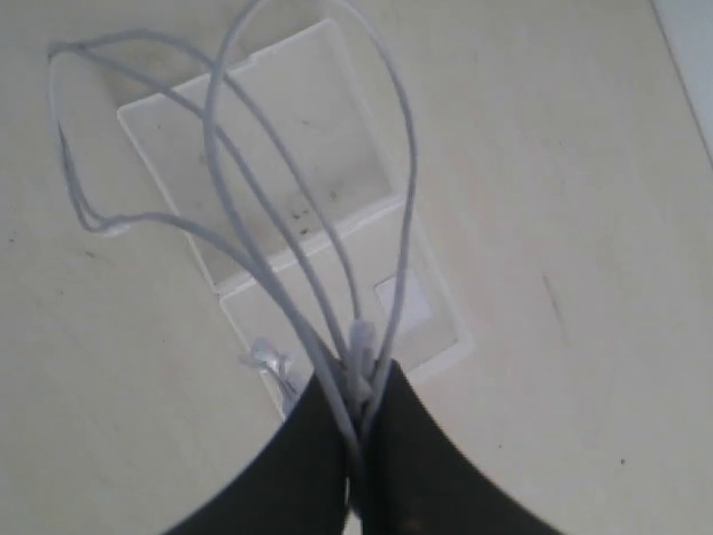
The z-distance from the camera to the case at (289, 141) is 28 centimetres.
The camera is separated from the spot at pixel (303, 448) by 8 centimetres.
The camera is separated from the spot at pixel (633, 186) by 35 centimetres.
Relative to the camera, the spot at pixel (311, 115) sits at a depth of 29 centimetres.
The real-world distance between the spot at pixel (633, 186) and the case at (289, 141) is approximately 21 centimetres.
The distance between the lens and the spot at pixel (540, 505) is 35 centimetres.
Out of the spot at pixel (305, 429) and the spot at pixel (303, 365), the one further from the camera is the spot at pixel (303, 365).
